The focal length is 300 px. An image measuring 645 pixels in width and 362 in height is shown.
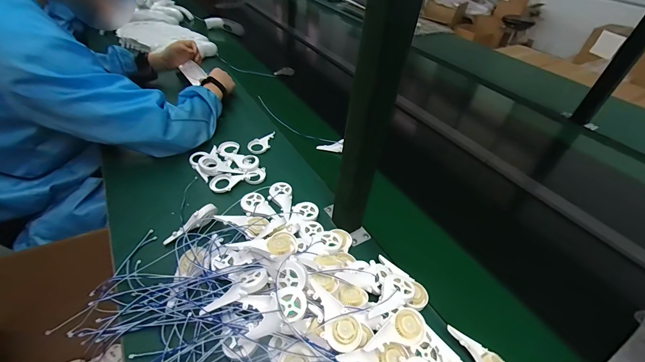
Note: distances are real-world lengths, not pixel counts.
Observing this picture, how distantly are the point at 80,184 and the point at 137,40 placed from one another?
72.6 centimetres

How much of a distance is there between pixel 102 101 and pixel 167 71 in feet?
1.477

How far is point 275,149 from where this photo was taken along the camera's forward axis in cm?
71.3

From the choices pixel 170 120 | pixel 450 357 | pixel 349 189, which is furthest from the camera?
pixel 170 120

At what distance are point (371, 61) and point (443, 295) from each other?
0.478m

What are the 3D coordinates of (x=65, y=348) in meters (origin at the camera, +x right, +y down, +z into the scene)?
(-0.672, 0.439, 0.779)

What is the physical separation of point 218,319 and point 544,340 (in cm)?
52.6

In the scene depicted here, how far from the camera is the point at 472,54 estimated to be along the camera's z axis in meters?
1.571

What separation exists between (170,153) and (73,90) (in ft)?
0.659

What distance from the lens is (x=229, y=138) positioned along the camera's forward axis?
73.4cm

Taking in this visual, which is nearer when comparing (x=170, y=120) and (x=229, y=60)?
(x=170, y=120)

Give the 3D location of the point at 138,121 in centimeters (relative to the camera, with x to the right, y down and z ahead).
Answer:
(-35.3, -11.5, 56.9)

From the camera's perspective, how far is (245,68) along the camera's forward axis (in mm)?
1143

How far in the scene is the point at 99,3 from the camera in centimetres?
102.0

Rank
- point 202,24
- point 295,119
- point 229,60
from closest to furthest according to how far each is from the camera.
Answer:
point 295,119
point 229,60
point 202,24

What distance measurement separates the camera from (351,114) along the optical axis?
1.331 feet

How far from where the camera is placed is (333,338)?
36.1cm

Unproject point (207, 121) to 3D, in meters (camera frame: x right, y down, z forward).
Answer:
(-0.275, -0.143, 0.712)

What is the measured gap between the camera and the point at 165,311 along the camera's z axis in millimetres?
393

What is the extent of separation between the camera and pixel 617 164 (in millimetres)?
926

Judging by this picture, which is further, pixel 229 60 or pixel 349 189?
pixel 229 60

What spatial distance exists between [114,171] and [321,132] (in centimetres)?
58.0

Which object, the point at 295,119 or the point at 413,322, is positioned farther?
the point at 295,119
